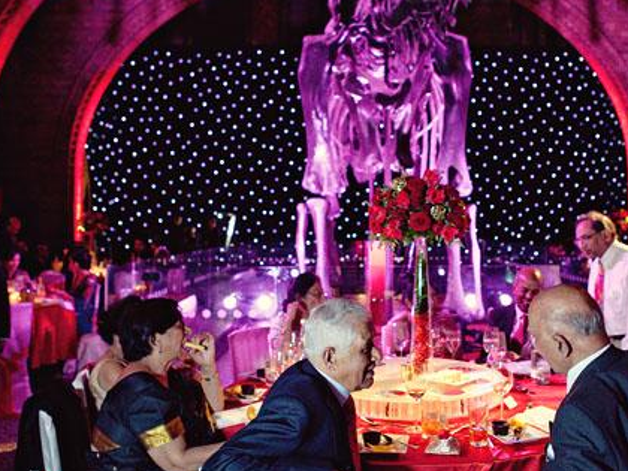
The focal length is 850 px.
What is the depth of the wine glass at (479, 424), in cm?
293.0
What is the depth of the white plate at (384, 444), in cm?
268.6
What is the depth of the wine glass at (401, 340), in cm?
434.4
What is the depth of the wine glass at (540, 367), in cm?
386.0
